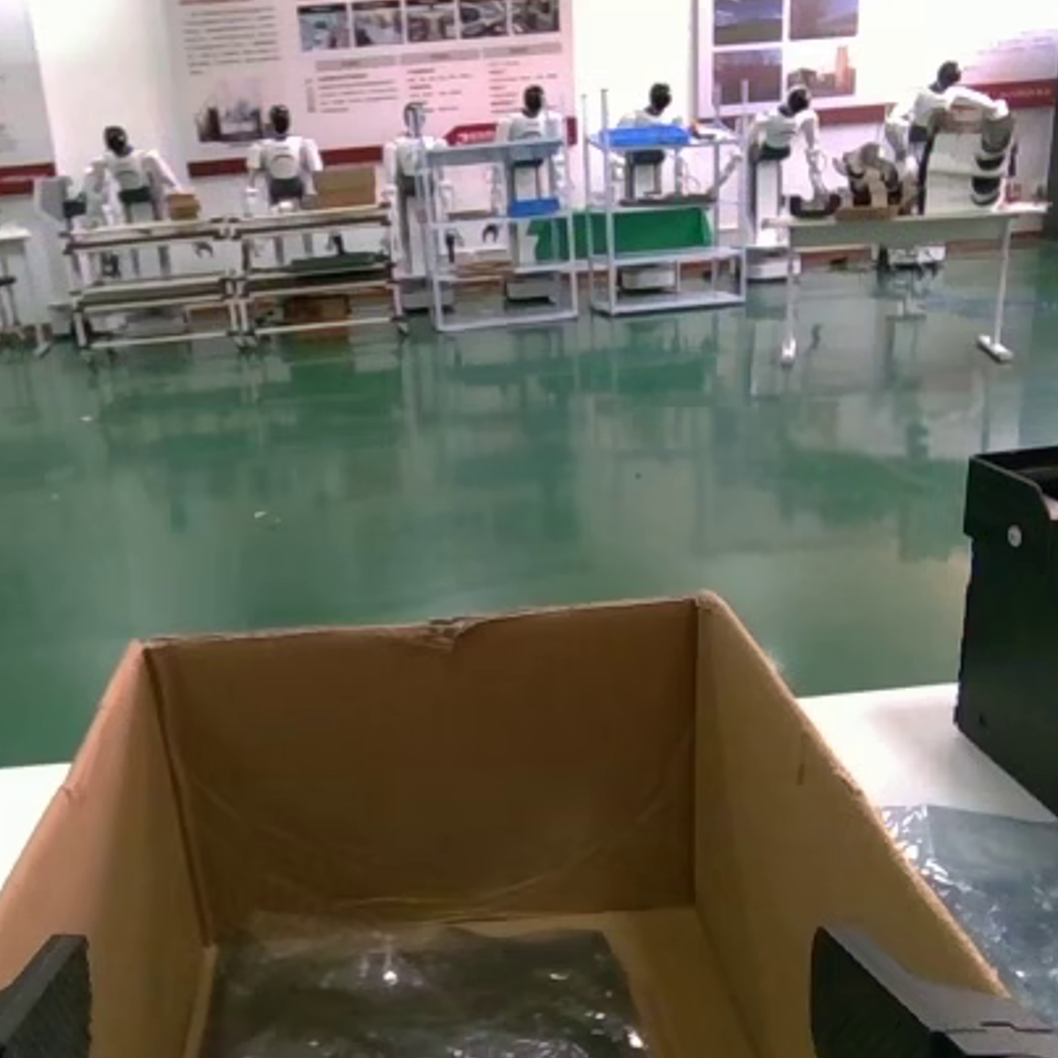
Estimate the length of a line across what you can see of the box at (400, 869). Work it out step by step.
Actual size: about 24.2 cm
Opposite edges: (20, 866), (916, 874)
Size in pixels = sqrt((916 - 20)^2 + (874 - 866)^2) = 896 px
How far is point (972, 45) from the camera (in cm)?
654.4
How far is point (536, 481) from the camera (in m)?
3.689
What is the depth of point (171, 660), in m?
0.421
